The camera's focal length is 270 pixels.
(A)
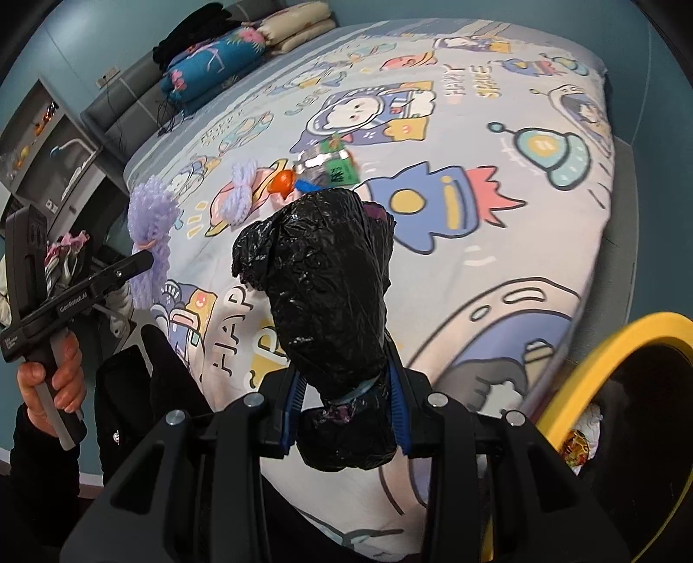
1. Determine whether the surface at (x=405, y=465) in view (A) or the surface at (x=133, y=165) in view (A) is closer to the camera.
the surface at (x=405, y=465) in view (A)
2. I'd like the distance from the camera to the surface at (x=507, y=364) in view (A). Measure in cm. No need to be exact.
approx. 18 cm
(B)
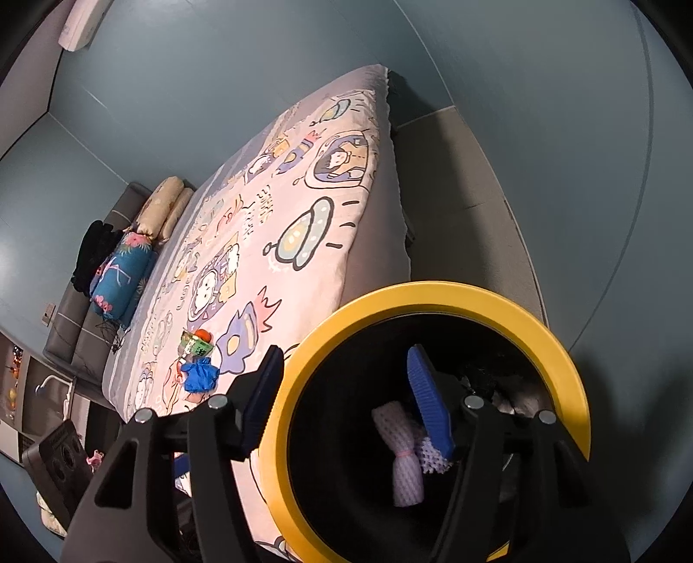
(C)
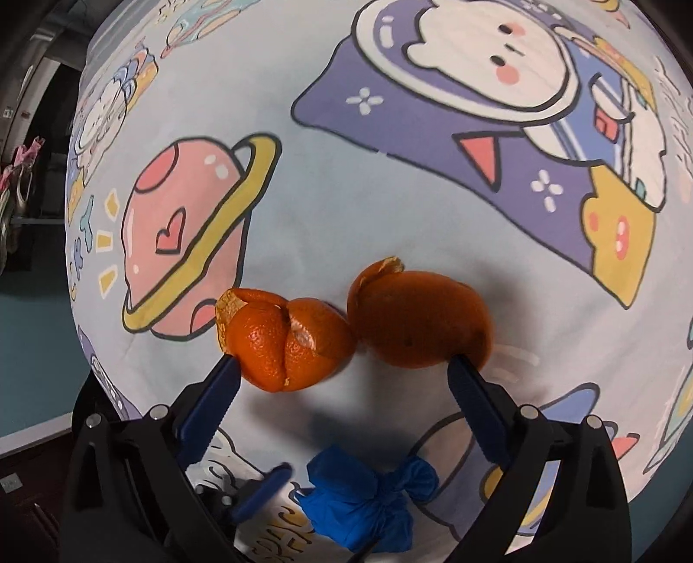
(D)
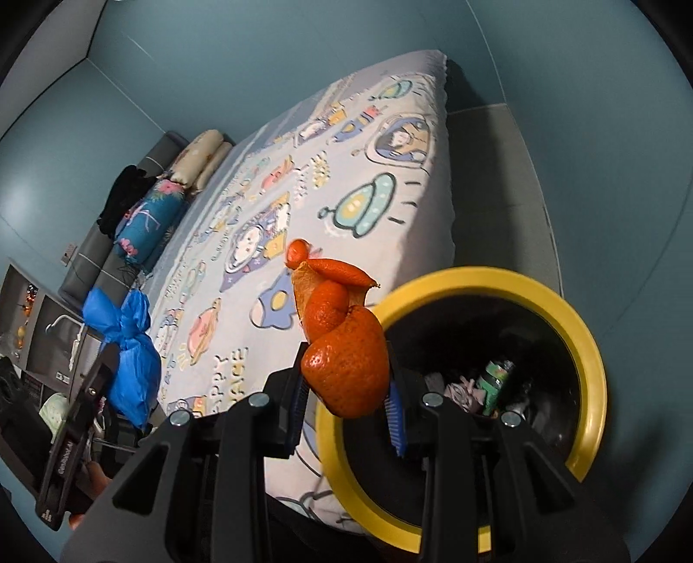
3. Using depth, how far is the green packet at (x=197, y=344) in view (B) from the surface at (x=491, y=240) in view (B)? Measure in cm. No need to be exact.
approx. 87 cm
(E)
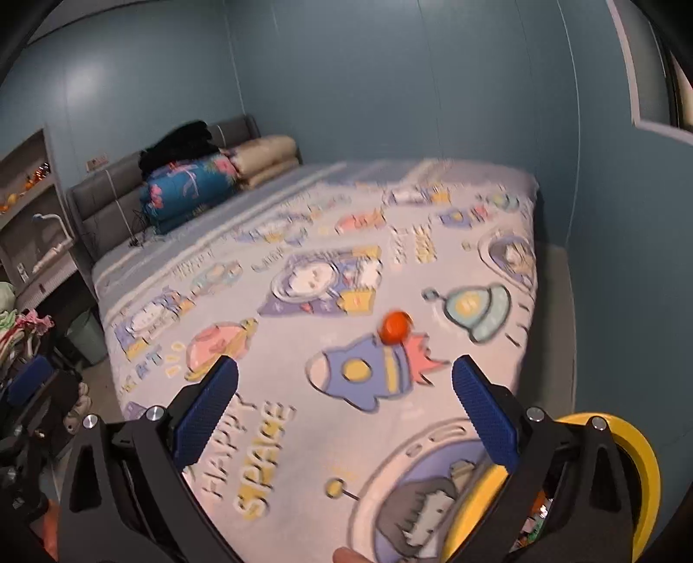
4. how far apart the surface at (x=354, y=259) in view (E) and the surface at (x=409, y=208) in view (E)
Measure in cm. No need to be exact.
approx. 33 cm
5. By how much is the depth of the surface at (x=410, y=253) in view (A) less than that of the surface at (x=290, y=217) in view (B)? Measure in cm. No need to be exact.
28 cm
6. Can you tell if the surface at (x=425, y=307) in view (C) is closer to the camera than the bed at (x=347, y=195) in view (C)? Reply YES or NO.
YES
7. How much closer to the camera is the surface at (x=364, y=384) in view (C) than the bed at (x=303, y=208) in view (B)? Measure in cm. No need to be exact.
40 cm
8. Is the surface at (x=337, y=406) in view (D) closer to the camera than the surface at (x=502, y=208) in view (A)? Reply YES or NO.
YES
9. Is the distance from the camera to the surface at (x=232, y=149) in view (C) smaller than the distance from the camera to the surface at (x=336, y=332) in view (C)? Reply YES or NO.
NO
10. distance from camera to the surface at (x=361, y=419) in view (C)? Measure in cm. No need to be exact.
approx. 13 cm
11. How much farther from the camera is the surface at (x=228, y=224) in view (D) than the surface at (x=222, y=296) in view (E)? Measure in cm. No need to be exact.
24 cm
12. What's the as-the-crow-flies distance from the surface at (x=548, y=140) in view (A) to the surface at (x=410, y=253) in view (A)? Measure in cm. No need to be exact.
approx. 29 cm
